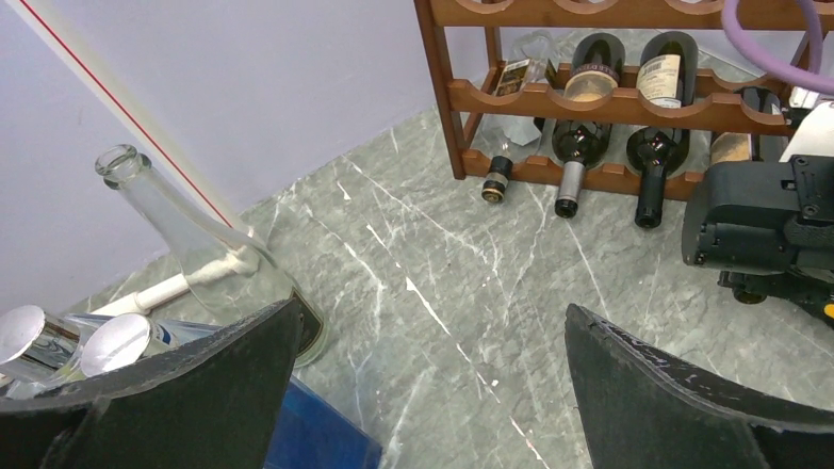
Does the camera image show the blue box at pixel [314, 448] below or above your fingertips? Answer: Below.
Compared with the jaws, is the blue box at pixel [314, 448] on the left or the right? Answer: Left.
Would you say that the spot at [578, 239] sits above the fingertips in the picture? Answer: Yes.
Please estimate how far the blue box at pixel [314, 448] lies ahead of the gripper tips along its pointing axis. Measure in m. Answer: About 0.022m.
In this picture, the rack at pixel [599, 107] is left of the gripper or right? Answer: Right.
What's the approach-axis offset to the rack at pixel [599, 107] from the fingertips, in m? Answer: About 0.366m.
